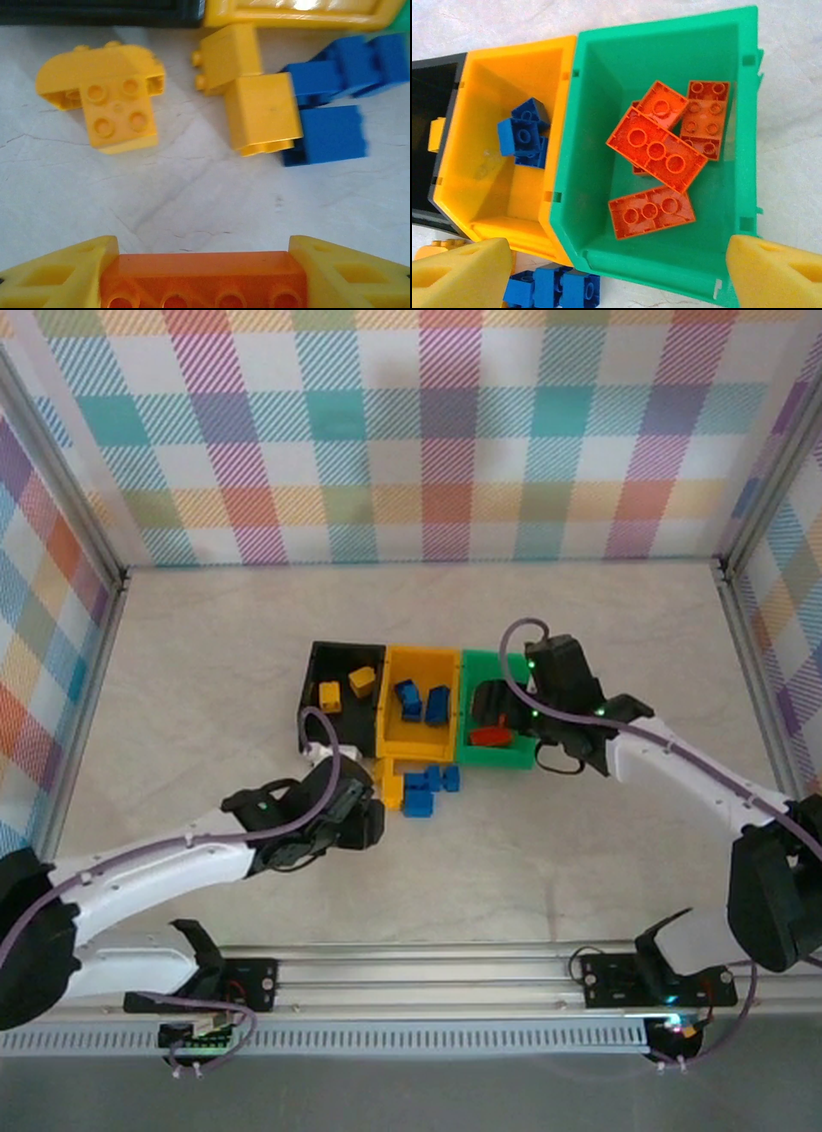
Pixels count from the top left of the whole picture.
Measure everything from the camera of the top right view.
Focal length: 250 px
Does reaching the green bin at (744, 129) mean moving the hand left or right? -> Looks like right.
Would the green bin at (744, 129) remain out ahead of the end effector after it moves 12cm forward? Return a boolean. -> False
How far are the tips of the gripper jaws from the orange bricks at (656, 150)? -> The gap is 93mm.
